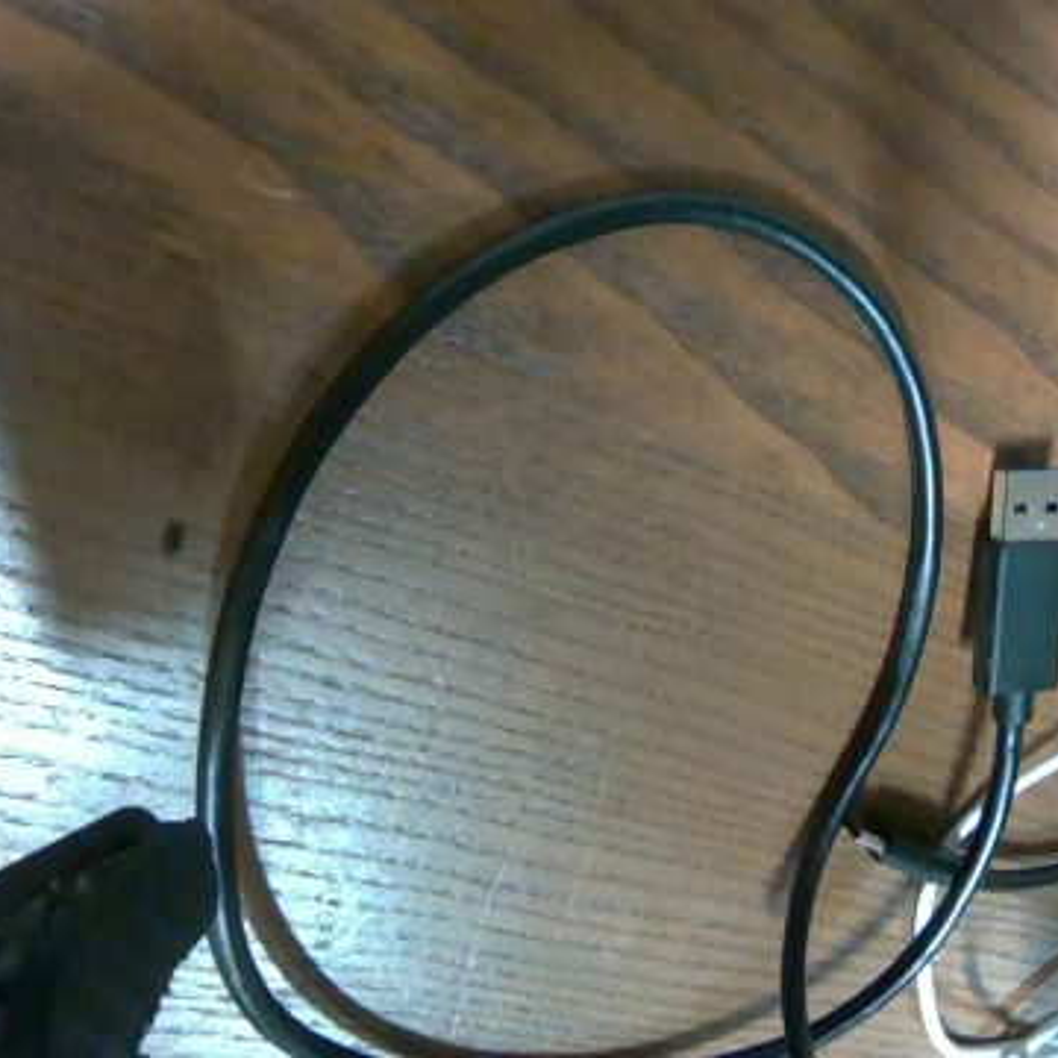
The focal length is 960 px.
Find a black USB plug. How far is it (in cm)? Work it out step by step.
Position in the image: (1027, 548)
Edge pixels: (1010, 722), (1031, 470)
Size in the image = sqrt((1031 - 1010)^2 + (722 - 470)^2) = 253 px
True size ≈ 4.6 cm
Distance = focal length * true size / size in the image = 960 * 4.6 / 253 = 17.5 cm
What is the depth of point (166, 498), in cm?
12.2
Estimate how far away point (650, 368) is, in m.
0.139
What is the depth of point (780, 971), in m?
0.190
